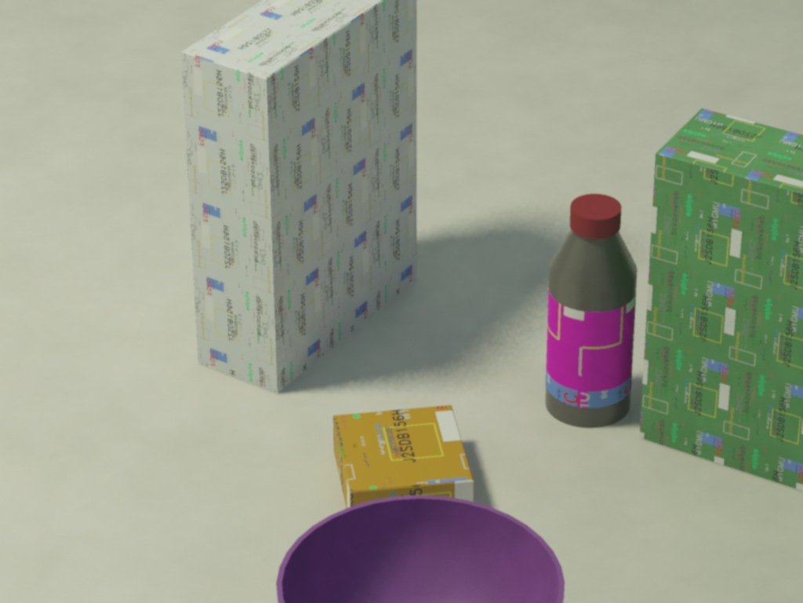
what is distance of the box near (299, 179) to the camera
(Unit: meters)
about 1.58m
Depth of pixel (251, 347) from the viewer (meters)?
about 1.63m
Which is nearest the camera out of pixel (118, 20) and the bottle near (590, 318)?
the bottle near (590, 318)
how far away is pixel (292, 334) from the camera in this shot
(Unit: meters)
about 1.63m
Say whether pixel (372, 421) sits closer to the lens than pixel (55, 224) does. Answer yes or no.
yes
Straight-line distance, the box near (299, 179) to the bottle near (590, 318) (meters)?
about 0.19m
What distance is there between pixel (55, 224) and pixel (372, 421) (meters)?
about 0.35m
